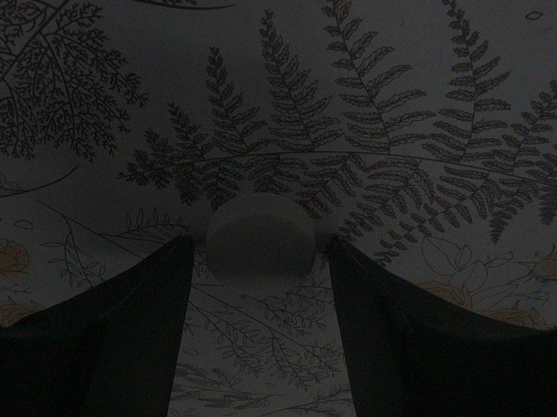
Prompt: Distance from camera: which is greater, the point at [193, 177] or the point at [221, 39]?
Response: The point at [193, 177].

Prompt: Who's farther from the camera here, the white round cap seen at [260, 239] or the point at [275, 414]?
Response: The point at [275, 414].

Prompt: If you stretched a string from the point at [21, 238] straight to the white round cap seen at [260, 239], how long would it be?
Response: Approx. 3.6 in.

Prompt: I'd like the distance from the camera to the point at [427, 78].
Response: Approx. 4.6 in.

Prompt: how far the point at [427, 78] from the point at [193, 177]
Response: Approx. 3.1 in.

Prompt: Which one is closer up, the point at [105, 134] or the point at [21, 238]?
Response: The point at [105, 134].

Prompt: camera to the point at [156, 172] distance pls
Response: Approx. 5.2 in.

